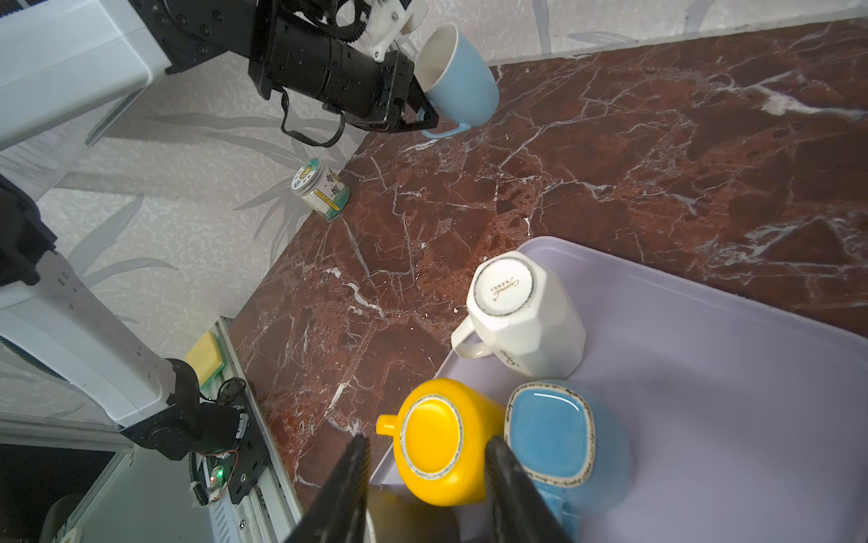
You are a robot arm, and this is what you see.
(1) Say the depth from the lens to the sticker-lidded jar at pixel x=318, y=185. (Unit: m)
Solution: The camera is 0.593 meters from the sticker-lidded jar at pixel x=318, y=185.
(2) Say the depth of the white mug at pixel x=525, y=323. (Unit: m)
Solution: The camera is 0.210 meters from the white mug at pixel x=525, y=323.
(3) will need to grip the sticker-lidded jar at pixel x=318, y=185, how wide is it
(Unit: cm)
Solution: I'd say 7.7 centimeters.
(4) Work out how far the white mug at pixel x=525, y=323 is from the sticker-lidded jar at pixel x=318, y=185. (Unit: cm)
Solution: Best guess: 50.8 centimeters.
